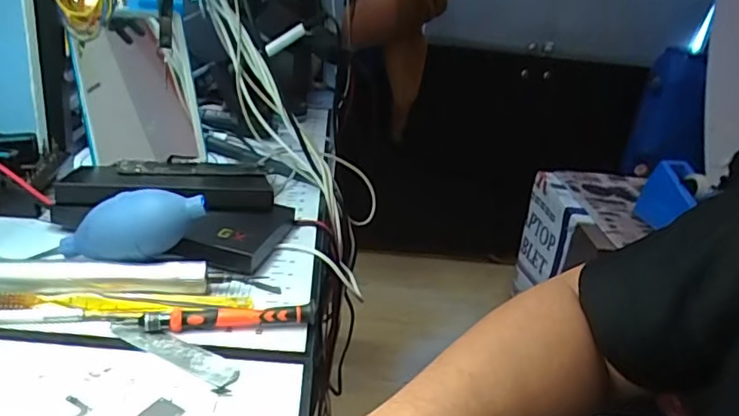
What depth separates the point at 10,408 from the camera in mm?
306

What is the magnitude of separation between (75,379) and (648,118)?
1666 mm

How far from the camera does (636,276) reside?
13.90 inches

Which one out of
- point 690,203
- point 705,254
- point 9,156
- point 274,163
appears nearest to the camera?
point 705,254

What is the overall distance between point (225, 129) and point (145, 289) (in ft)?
1.164

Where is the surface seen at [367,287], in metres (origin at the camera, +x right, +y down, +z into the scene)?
(-0.006, 0.254, 1.835)

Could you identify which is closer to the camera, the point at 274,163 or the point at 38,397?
the point at 38,397

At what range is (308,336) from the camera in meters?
0.402

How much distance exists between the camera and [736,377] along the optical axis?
0.284 m

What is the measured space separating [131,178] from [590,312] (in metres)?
0.399

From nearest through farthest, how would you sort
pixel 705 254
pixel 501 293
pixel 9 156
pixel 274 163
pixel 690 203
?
pixel 705 254, pixel 9 156, pixel 274 163, pixel 690 203, pixel 501 293

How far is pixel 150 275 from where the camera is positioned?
407mm

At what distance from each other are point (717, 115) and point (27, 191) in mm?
1636

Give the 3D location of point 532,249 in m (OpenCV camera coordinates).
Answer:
(0.281, 0.072, 0.990)

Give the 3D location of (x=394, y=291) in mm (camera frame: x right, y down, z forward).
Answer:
(81, 268, 1850)

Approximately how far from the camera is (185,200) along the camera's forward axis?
421mm

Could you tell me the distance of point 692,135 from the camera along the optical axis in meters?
1.576

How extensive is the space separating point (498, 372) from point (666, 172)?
0.633 metres

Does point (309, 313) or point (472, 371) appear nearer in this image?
point (472, 371)

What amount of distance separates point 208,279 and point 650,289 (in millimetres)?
295

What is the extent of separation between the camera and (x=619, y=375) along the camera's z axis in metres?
0.360

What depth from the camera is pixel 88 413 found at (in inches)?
12.32

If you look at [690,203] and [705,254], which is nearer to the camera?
[705,254]
